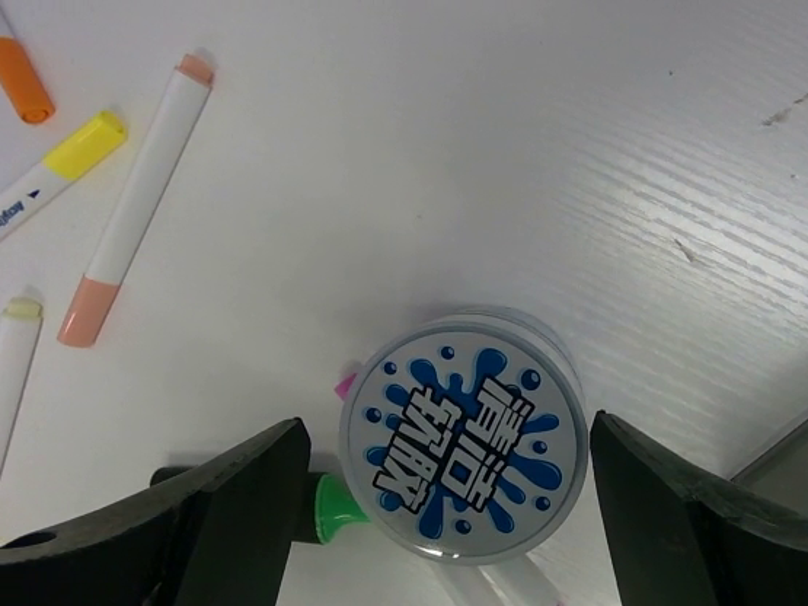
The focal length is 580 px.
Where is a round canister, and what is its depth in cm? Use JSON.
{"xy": [463, 436], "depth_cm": 14.4}
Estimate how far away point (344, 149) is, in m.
0.207
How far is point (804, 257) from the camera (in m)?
0.188
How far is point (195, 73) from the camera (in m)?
0.208
